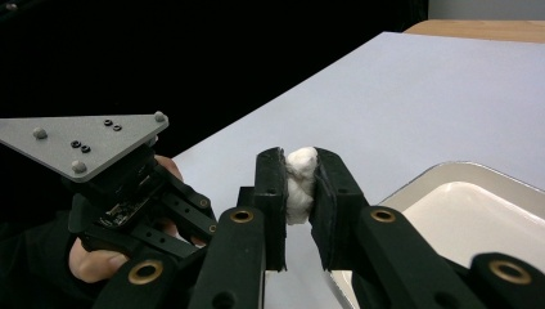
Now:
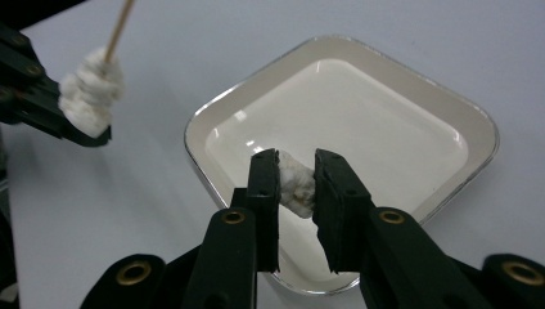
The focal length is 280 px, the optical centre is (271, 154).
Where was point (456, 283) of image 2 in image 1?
on the gripper
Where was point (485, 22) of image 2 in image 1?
out of view
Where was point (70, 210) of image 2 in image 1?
out of view
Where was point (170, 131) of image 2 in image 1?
[307, 251]
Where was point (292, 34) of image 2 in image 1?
[410, 154]
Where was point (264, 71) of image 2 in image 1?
[393, 197]
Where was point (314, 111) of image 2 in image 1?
[452, 238]
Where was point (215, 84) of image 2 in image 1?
hidden
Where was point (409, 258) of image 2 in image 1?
on the gripper
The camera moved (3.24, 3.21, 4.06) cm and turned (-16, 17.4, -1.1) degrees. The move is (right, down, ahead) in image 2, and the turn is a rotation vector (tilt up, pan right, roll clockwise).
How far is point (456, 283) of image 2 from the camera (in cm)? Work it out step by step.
Same point in image 1: it moves with the camera, so can't triangulate
Estimated depth ≈ 4.7 cm
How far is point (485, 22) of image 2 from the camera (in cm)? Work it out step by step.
Same point in image 1: out of view, so can't triangulate
Estimated depth ≈ 22.6 cm
